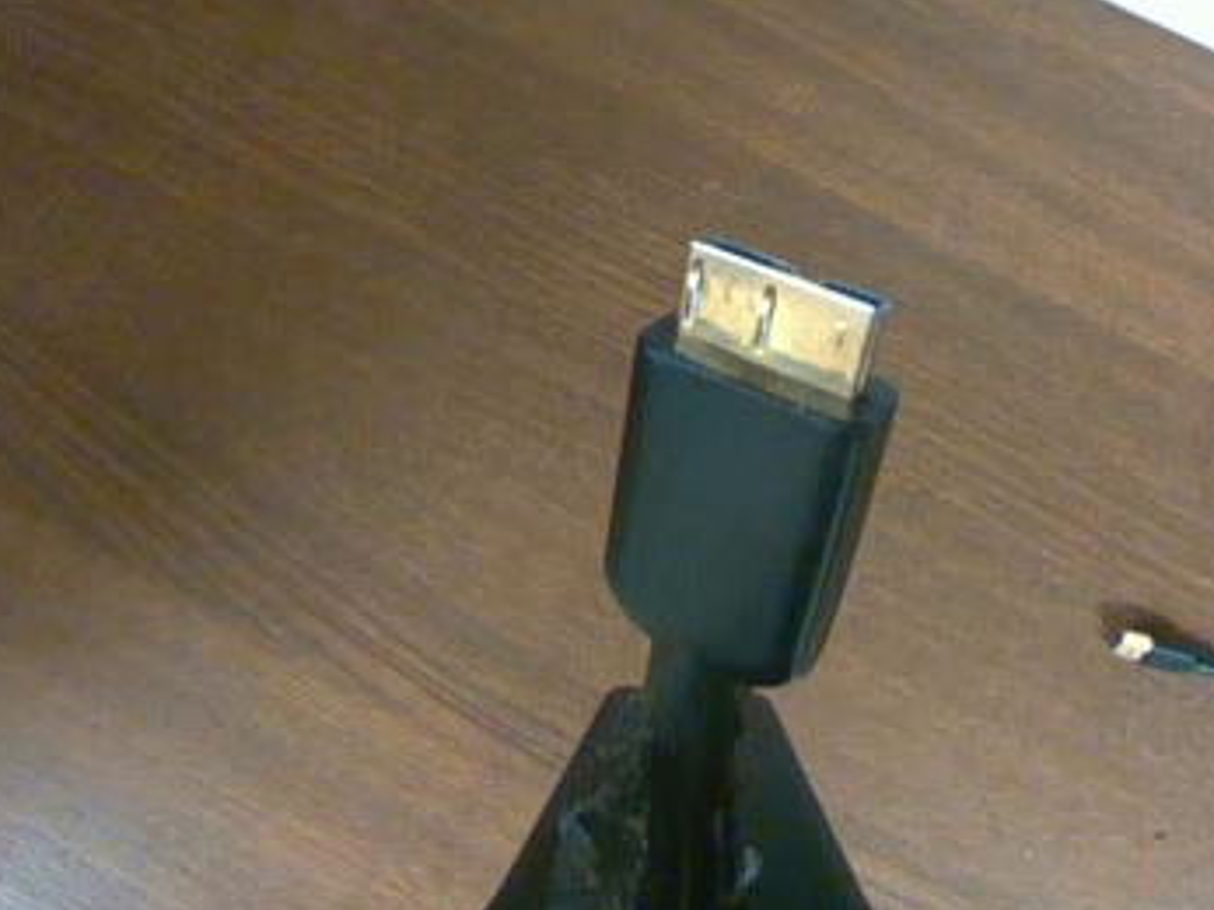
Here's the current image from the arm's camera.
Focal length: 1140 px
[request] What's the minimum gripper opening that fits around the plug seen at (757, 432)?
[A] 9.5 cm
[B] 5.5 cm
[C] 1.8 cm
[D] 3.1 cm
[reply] [C]
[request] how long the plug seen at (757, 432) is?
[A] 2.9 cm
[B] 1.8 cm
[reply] [A]
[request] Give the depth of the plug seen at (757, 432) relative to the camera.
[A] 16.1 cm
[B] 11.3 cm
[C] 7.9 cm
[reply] [C]
